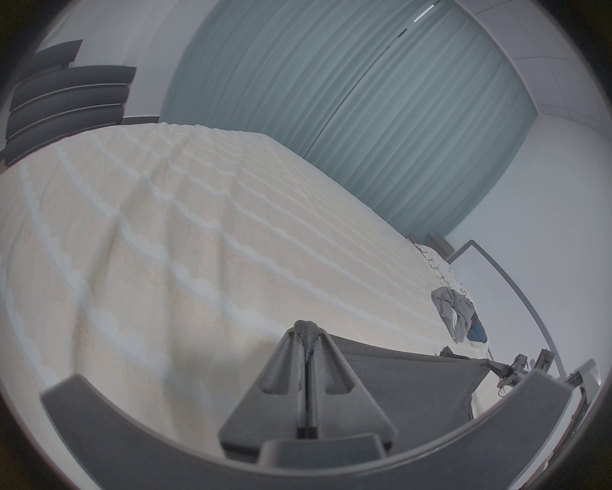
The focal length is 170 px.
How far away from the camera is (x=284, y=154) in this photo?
0.770m

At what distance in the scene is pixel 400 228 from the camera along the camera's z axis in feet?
5.113

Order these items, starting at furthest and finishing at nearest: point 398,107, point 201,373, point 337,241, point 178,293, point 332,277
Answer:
point 398,107
point 337,241
point 332,277
point 178,293
point 201,373

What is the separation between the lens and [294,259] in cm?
24.3

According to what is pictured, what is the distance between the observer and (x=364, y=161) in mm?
1224

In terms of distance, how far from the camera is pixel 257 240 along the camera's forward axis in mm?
225

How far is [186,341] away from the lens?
3.87 inches

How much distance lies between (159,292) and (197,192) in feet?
0.561

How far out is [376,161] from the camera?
3.975 ft

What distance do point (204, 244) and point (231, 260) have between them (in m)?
0.035

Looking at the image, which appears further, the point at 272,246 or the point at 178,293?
the point at 272,246

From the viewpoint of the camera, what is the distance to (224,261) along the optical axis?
0.169m

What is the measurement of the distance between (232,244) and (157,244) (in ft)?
0.276

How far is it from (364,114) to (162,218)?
4.709ft

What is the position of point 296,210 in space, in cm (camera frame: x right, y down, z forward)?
(-2.0, -7.7, 36.2)

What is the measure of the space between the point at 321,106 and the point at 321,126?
0.162 metres

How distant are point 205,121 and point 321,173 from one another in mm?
1257

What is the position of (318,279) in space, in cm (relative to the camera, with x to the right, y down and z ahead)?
(2.0, 5.1, 24.5)

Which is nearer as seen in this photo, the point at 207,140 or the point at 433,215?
the point at 207,140

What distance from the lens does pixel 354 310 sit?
240 millimetres

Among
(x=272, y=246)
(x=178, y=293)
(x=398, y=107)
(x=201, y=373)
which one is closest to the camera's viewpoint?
(x=201, y=373)

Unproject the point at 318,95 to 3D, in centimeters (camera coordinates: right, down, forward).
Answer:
(10.5, -113.2, 97.8)

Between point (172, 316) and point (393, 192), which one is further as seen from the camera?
point (393, 192)
